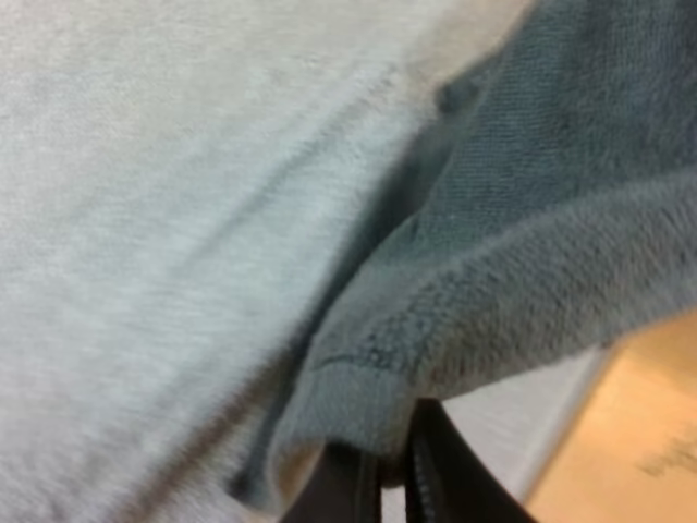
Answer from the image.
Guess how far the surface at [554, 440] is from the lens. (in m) 0.381 m.
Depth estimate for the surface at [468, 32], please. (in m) 0.443 m.
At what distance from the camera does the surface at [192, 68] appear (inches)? 15.2 in.
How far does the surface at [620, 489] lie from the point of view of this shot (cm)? 37.8 cm.
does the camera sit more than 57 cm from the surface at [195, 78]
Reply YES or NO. NO.
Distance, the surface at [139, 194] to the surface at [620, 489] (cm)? 30.4 cm.
